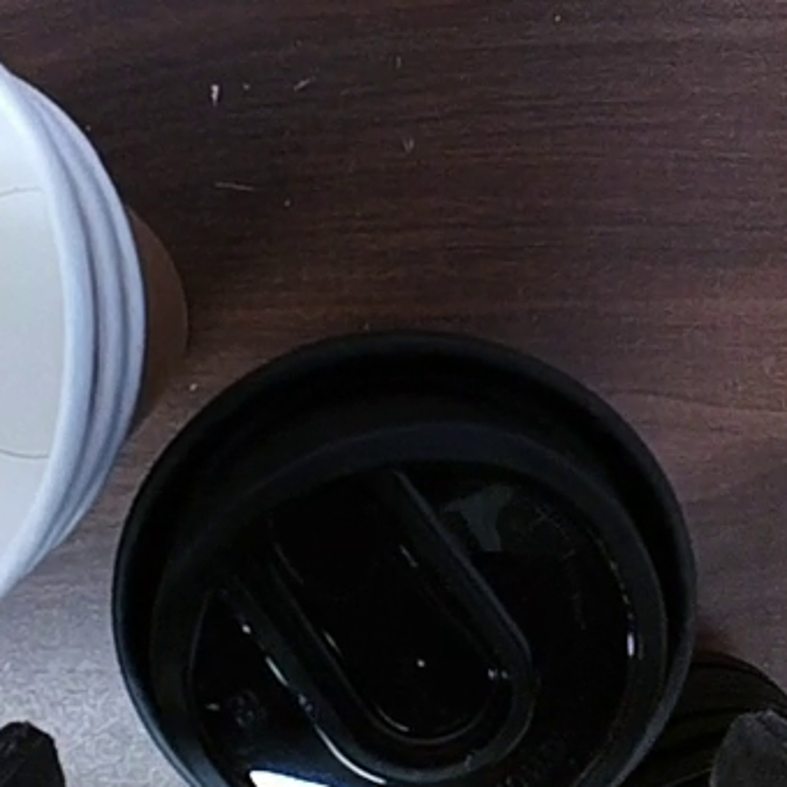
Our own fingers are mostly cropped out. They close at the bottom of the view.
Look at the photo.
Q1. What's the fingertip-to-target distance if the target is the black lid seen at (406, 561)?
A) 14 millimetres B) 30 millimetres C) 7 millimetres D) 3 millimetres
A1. B)

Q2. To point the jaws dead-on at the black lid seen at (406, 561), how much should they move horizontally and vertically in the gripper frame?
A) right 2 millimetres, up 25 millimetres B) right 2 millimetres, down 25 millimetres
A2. A)

